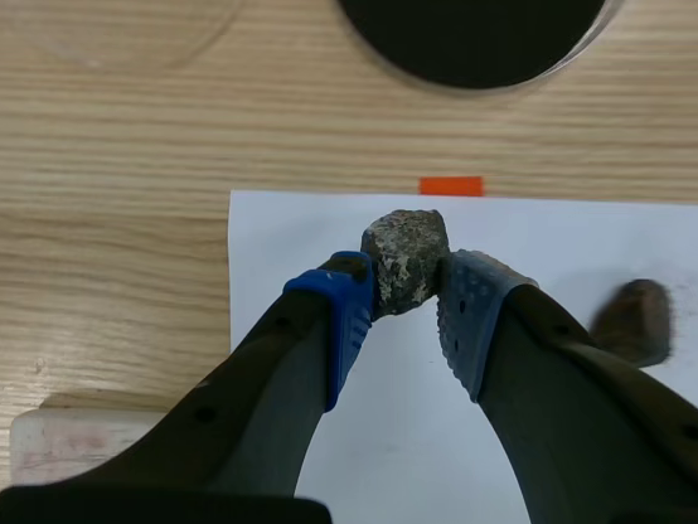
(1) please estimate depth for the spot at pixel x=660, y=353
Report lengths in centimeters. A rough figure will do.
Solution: 14 centimetres
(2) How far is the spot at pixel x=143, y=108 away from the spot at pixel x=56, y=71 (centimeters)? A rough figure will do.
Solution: 3 centimetres
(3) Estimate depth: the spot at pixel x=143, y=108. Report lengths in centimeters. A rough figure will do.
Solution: 16 centimetres
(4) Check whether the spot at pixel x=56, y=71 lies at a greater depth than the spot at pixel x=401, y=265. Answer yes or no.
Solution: yes
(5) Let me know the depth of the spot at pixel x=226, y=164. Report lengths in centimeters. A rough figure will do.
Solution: 16 centimetres
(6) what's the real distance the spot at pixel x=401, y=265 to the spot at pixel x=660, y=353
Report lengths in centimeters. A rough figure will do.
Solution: 8 centimetres
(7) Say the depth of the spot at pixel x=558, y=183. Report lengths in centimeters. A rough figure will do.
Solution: 15 centimetres
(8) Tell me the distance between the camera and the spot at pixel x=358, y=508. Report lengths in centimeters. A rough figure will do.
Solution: 17 centimetres
